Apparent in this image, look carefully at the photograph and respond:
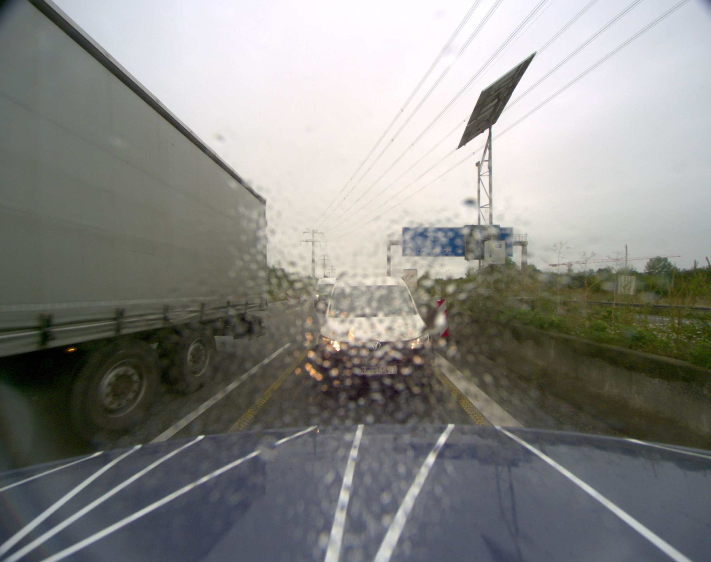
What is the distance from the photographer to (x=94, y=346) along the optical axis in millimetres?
2603

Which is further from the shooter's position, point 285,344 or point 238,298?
point 285,344

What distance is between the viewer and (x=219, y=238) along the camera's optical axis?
16.1 ft

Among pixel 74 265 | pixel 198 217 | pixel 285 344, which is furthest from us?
pixel 285 344

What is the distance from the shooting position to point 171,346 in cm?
374

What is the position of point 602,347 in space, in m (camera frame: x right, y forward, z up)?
(3.00, 3.12, -0.80)

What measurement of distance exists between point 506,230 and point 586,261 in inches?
1520

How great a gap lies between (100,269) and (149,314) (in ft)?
2.47

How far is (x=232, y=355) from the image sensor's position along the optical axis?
707cm

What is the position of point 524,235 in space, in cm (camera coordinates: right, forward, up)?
(2531, 3937, 676)

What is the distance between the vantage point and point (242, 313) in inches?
223

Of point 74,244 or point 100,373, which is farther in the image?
point 100,373

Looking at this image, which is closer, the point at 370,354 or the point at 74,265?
the point at 74,265

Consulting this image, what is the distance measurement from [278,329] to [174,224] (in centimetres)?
816

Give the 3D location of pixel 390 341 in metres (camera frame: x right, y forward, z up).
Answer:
(0.50, 3.70, -0.85)

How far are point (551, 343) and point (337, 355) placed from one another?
3159 mm

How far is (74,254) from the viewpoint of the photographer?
2.45m

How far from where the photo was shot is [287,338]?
9.22m

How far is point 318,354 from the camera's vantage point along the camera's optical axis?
3.83 m

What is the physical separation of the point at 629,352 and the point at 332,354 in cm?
339

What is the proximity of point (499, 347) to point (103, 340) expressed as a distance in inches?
231

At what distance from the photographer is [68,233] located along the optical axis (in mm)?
2418

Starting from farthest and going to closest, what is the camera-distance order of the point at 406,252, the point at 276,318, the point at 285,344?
the point at 406,252
the point at 276,318
the point at 285,344
